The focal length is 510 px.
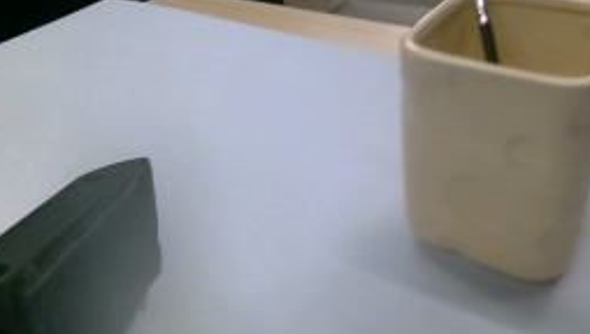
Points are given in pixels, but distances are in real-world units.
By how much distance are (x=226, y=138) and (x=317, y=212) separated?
0.10 meters

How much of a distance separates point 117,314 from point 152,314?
0.588ft

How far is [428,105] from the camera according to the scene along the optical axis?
19.6cm

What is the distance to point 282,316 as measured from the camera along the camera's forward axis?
23.6cm

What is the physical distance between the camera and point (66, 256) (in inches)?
2.71

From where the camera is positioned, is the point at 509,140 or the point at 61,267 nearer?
the point at 61,267

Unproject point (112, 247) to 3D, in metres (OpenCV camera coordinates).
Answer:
(-0.027, 0.012, 0.080)

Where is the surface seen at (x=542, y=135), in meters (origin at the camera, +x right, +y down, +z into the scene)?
(0.088, -0.011, 0.171)

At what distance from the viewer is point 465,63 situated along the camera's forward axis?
6.92 inches

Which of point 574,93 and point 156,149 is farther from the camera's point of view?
point 156,149

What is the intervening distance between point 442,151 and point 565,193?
0.164 ft

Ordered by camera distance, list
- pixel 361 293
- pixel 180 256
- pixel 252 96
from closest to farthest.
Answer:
pixel 361 293 < pixel 180 256 < pixel 252 96

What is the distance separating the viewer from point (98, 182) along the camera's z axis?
86mm

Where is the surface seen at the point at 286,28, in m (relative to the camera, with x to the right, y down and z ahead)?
(-0.008, -0.152, 0.553)

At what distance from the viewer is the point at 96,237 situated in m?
0.08

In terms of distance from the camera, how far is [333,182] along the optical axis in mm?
304

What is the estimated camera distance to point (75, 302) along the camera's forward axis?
7.1cm

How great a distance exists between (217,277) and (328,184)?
3.36 inches

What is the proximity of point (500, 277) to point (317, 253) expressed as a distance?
3.57 inches

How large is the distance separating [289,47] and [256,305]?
0.916ft

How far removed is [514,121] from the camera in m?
0.17

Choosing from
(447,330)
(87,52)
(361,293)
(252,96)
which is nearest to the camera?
(447,330)

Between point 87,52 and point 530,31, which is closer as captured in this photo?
point 530,31
